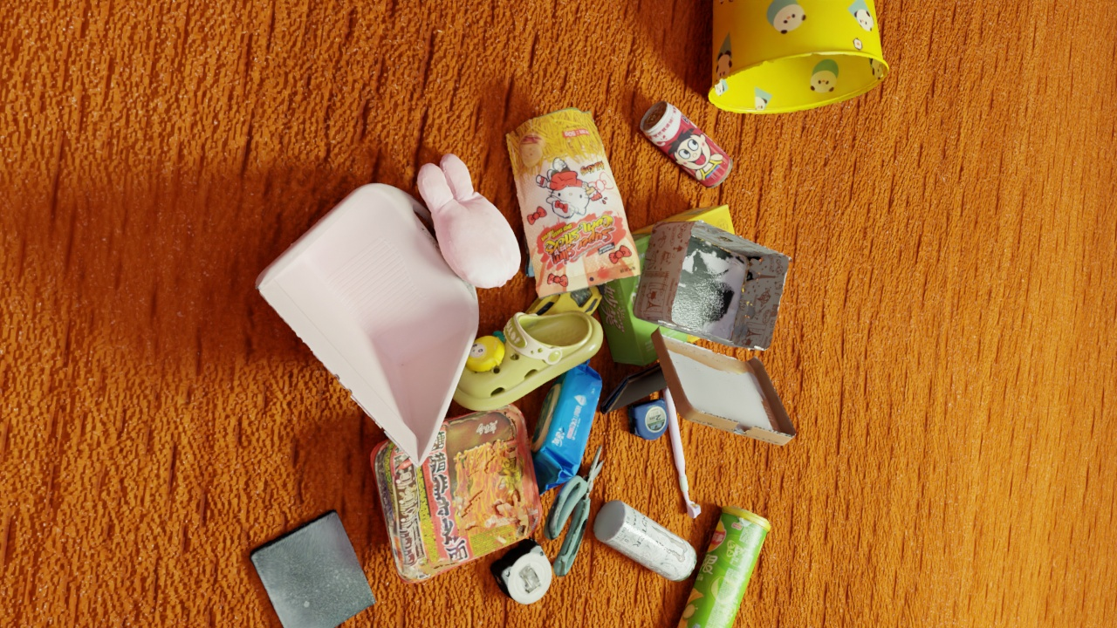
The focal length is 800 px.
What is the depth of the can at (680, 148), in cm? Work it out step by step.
Edge pixels: (647, 110), (725, 178)
Physical size parallel to the image plane ≈ 14.0 cm
Apparent size = √((725 − 647)² + (178 − 110)²) = 103 px
Depth = focal length × physical size ÷ apparent size = 800 × 14.0 ÷ 103 = 108.7 cm
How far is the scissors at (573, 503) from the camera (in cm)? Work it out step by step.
Edge pixels: (599, 446), (563, 576)
Physical size parallel to the image plane ≈ 16.5 cm
Apparent size = √((599 − 563)² + (576 − 446)²) = 135 px
Depth = focal length × physical size ÷ apparent size = 800 × 16.5 ÷ 135 = 97.8 cm
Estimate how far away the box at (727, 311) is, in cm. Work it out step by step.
Edge pixels: (716, 227), (716, 429)
Physical size parallel to the image plane ≈ 24.5 cm
Apparent size = 429 − 227 = 202 px
Depth = focal length × physical size ÷ apparent size = 800 × 24.5 ÷ 202 = 97.0 cm
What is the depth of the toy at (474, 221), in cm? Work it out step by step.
Edge pixels: (441, 157), (504, 284)
Physical size parallel to the image plane ≈ 16.0 cm
Apparent size = √((504 − 441)² + (284 − 157)²) = 142 px
Depth = focal length × physical size ÷ apparent size = 800 × 16.0 ÷ 142 = 90.1 cm
